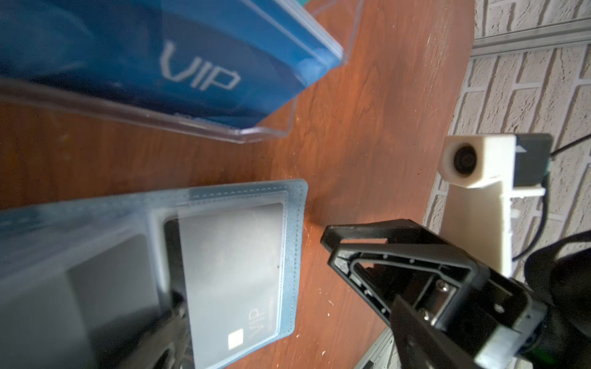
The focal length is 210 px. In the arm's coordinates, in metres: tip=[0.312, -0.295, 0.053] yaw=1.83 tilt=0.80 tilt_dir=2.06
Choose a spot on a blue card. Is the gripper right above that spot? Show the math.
Blue card: at (159, 64)
Spot straight below the gripper: (243, 274)
Offset right in the image ≈ -0.033 m
Offset up in the image ≈ 0.090 m
Image right, in the arm's axes = (cos(yaw), sin(yaw)) = (cos(1.83), sin(1.83)) = (-0.256, 0.967)
Image up, in the arm's axes = (-sin(yaw), cos(yaw)) = (-0.967, -0.256)
Move = offset right × image right + offset up × image up = -0.033 × (-0.256, 0.967) + 0.090 × (-0.967, -0.256) = (-0.079, -0.055) m
New position = tip + move = (0.312, -0.295) + (-0.079, -0.055) = (0.233, -0.350) m
Distance to move = √((-0.079)² + (-0.055)²) = 0.096 m
Lined up (within 0.02 m)? 0.096 ≥ 0.02, so no
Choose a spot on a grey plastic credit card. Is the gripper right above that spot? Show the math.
Grey plastic credit card: at (230, 262)
Spot straight below the gripper: (243, 274)
Offset right in the image ≈ -0.007 m
Offset up in the image ≈ 0.010 m
Image right, in the arm's axes = (cos(yaw), sin(yaw)) = (cos(1.83), sin(1.83)) = (-0.256, 0.967)
Image up, in the arm's axes = (-sin(yaw), cos(yaw)) = (-0.967, -0.256)
Move = offset right × image right + offset up × image up = -0.007 × (-0.256, 0.967) + 0.010 × (-0.967, -0.256) = (-0.008, -0.009) m
New position = tip + move = (0.312, -0.295) + (-0.008, -0.009) = (0.304, -0.304) m
Distance to move = √((-0.008)² + (-0.009)²) = 0.012 m
Lined up (within 0.02 m)? 0.012 < 0.02, so yes
